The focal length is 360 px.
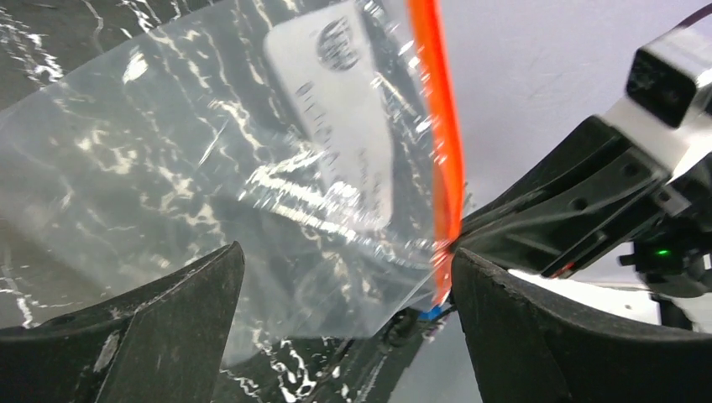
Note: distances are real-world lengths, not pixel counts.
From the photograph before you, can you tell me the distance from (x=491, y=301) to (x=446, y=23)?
0.65 metres

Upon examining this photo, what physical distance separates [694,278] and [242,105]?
44.2cm

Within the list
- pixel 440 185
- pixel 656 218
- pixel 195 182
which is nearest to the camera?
pixel 440 185

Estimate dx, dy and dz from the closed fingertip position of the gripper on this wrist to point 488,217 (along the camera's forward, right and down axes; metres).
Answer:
(0.083, 0.091, -0.011)

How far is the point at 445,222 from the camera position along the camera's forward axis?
0.697 ft

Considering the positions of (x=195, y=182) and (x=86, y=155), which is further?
(x=195, y=182)

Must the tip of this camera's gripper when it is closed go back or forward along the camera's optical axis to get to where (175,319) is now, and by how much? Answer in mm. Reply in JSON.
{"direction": "back", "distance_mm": 57}

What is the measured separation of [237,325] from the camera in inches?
14.28

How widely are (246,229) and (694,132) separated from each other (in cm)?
36.2

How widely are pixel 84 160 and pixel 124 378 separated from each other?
0.27 metres

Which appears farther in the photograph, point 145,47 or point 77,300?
point 145,47

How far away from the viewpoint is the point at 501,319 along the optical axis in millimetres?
96

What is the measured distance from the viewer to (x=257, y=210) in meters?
0.40

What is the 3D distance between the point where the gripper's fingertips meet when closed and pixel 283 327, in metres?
0.29

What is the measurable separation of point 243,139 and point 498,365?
1.151 ft

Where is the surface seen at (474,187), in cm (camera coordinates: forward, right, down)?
(78.7, 27.2, -3.8)

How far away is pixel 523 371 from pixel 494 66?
658 millimetres

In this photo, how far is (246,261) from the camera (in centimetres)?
38.0

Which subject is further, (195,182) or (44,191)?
(195,182)

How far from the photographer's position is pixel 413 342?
59.1 cm

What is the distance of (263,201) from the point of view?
1.323 ft

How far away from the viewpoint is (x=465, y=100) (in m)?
0.69

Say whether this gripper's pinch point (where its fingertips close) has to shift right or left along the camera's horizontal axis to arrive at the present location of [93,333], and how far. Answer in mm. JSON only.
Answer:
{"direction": "left", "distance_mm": 43}

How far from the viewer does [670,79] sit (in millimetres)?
198

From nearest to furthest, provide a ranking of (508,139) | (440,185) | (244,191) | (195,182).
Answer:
(440,185) → (195,182) → (244,191) → (508,139)

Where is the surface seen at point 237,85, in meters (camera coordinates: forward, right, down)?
(0.392, -0.122, -0.130)

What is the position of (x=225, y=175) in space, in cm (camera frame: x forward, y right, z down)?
(37.2, -12.7, -3.1)
